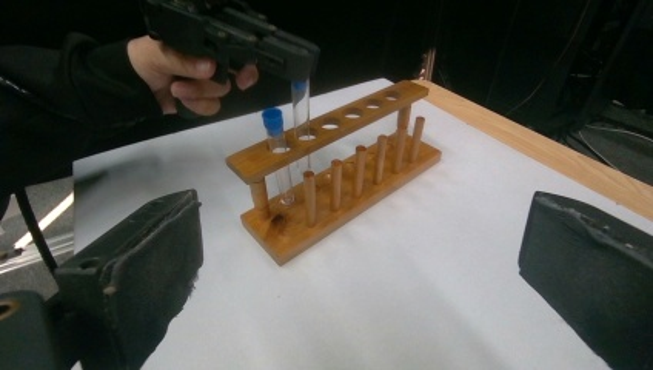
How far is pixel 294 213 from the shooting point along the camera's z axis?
0.329m

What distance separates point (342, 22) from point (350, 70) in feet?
0.659

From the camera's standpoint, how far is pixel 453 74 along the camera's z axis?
59.52 inches

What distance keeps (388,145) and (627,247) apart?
0.370 meters

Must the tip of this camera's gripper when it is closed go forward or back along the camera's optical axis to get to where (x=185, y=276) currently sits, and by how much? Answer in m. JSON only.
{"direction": "back", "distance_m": 0.030}

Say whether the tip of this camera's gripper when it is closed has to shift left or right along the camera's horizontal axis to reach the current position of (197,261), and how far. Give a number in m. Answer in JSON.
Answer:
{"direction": "left", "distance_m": 0.043}

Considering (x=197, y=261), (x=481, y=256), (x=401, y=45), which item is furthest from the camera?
(x=401, y=45)

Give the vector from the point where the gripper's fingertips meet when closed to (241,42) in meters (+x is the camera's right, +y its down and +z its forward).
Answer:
(-0.072, -0.112, 0.135)

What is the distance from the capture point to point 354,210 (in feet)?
1.097

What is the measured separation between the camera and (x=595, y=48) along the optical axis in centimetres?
139.0

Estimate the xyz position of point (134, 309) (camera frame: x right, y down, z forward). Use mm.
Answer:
(-36, 24, 63)

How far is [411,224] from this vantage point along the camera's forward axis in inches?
13.15

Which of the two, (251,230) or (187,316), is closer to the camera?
(187,316)

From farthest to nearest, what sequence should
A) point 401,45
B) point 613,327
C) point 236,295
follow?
point 401,45 > point 236,295 > point 613,327

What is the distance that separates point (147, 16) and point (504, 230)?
35.9cm

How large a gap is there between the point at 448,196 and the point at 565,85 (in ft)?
4.726

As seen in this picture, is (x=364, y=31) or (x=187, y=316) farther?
(x=364, y=31)

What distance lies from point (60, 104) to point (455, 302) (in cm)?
37.9

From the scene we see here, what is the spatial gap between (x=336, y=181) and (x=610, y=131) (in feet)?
6.288

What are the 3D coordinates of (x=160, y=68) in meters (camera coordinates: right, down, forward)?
(-0.142, -0.100, 0.287)

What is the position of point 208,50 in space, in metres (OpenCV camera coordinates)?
(-0.087, -0.100, 0.248)

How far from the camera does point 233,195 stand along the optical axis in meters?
0.375

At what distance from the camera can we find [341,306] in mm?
267

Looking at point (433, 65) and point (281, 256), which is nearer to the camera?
point (281, 256)

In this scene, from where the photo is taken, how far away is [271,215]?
1.072 ft

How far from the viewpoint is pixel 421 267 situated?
0.293 m

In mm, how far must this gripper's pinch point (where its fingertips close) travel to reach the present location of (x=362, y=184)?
224
